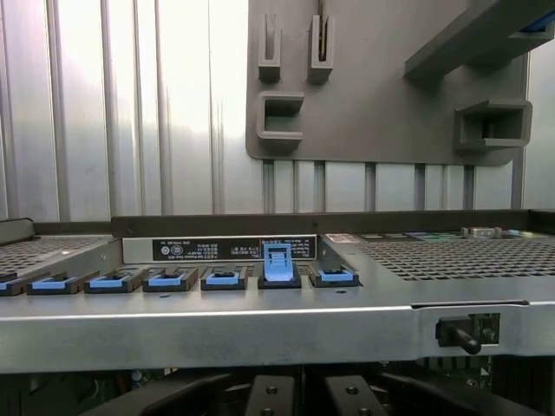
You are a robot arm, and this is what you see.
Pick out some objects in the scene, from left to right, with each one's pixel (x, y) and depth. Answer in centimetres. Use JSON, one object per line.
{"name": "blue latch module", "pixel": [48, 282], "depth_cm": 12.2}
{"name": "blue latch module", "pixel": [101, 282], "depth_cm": 12.2}
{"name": "blue latch module", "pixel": [159, 280], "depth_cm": 12.3}
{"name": "blue latch module", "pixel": [226, 278], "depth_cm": 12.4}
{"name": "gray plastic bracket", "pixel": [269, 42], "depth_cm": 23.9}
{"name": "blue latch module", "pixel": [277, 259], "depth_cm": 13.9}
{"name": "gray plastic bracket", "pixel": [277, 112], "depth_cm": 24.7}
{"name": "gray plastic bracket", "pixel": [321, 31], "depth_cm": 23.4}
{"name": "blue latch module", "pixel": [336, 275], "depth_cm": 12.6}
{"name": "gray tool holder panel", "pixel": [337, 88], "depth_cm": 25.8}
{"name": "metal server chassis", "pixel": [388, 317], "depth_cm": 10.2}
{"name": "black lever", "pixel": [456, 331], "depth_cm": 10.1}
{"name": "gray plastic bracket", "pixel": [490, 125], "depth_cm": 25.4}
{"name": "blue latch module", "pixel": [540, 24], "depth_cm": 22.2}

